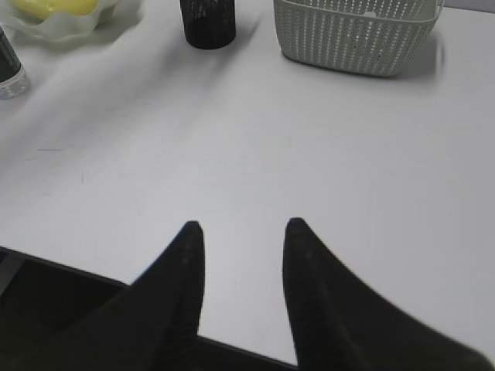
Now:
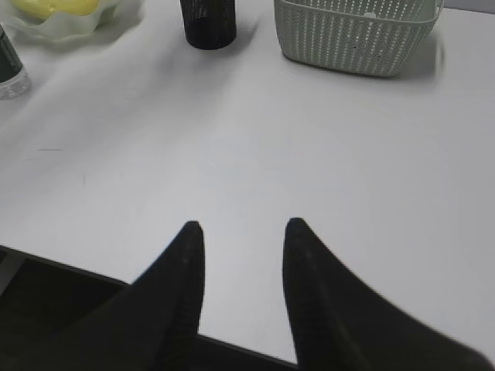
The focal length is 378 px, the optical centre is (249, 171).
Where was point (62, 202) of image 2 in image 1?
[60, 202]
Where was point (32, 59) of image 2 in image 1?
[31, 58]
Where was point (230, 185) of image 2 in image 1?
[230, 186]
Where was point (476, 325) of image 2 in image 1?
[477, 326]
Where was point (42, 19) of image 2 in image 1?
[41, 19]
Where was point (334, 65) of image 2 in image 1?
[334, 64]
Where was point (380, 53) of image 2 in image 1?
[380, 53]
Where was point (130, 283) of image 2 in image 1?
[128, 283]
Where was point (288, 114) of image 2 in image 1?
[287, 114]
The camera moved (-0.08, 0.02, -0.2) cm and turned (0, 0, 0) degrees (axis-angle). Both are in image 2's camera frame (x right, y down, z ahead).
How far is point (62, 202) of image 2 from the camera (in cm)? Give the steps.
Same point in image 1: (60, 202)
Lens distortion: small
With the camera's turn undone = (60, 202) rotated by (0, 0, 0) degrees = (60, 202)
Parallax in x = 60 - 62 = -2 px, too small to triangulate
Estimated depth ~ 39.5 cm
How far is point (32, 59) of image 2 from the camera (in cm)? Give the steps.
Same point in image 1: (31, 58)
Lens distortion: small
With the camera's turn undone = (31, 58) rotated by (0, 0, 0) degrees = (31, 58)
Parallax in x = 31 - 32 = -1 px, too small to triangulate
Estimated depth ~ 53.8 cm
